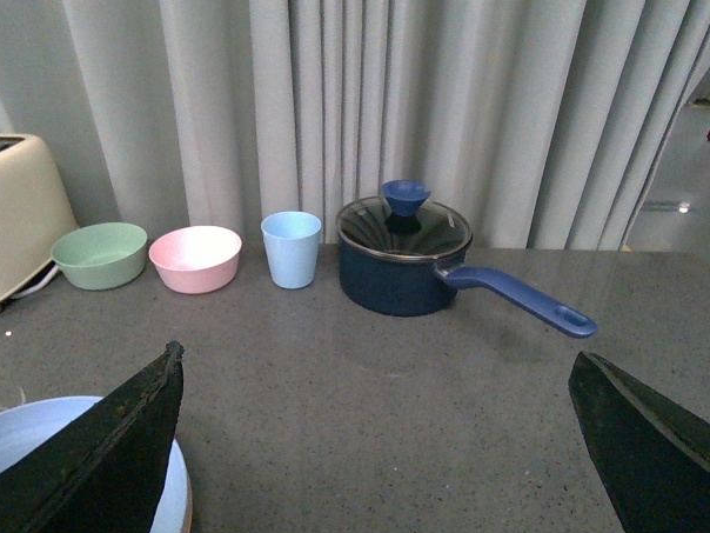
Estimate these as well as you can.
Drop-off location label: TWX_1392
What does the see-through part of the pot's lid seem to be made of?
Clear glass
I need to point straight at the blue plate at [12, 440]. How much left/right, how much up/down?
272 millimeters to the left, 248 millimeters down
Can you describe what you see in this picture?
Your two dark gripper fingers are over a grey speckled counter with a row of kitchen items in front of a pale curtain.
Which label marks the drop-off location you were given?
The drop-off location label is TWX_1392.
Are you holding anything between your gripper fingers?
No, there is nothing between your gripper fingers.
